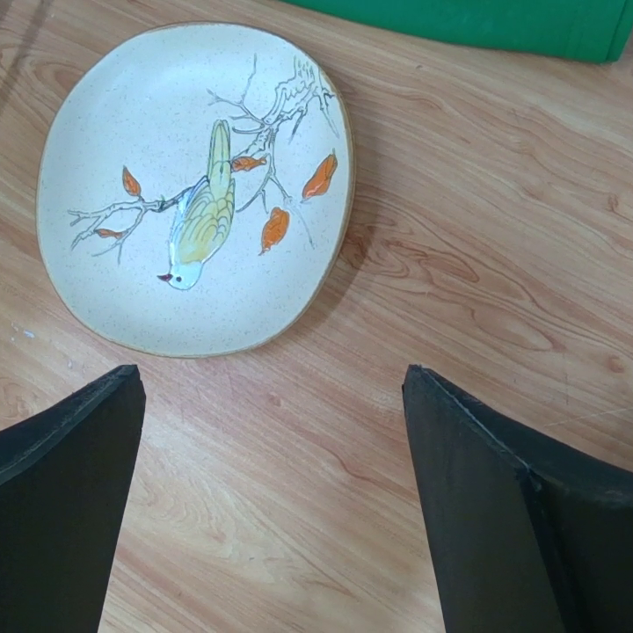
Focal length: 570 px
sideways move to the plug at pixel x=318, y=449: Not found.
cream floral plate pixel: x=201, y=185
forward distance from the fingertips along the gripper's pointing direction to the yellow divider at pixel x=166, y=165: No yellow divider visible.
